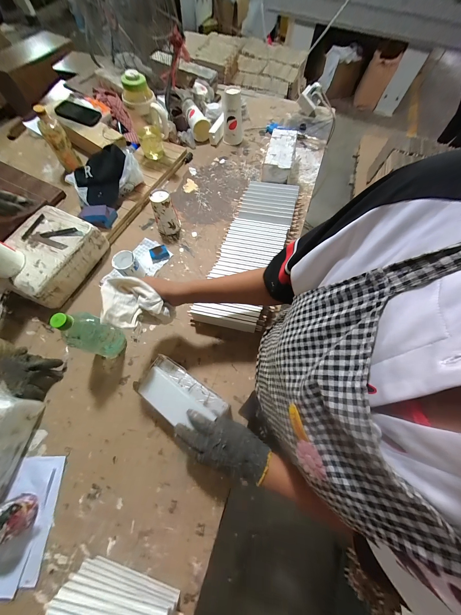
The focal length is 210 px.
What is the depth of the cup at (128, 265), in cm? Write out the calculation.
Edge pixels: (112, 266), (141, 266)
Actual size: about 8.6 cm
Apparent size = 141 - 112 = 29 px
Distance from the camera = focal length * actual size / apparent size = 210 * 8.6 / 29 = 62.3 cm
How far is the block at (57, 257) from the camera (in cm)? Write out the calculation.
Edge pixels: (78, 217), (19, 294)
Actual size: about 28.5 cm
Apparent size = sqrt((78 - 19)^2 + (294 - 217)^2) = 97 px
Distance from the camera = focal length * actual size / apparent size = 210 * 28.5 / 97 = 61.7 cm
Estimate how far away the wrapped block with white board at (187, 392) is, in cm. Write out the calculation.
Edge pixels: (156, 357), (226, 412)
Actual size: about 19.4 cm
Apparent size = sqrt((226 - 156)^2 + (412 - 357)^2) = 89 px
Distance from the camera = focal length * actual size / apparent size = 210 * 19.4 / 89 = 45.8 cm
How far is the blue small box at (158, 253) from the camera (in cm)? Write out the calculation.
Edge pixels: (150, 256), (168, 251)
Actual size: about 6.2 cm
Apparent size = sqrt((168 - 150)^2 + (256 - 251)^2) = 19 px
Distance from the camera = focal length * actual size / apparent size = 210 * 6.2 / 19 = 68.5 cm
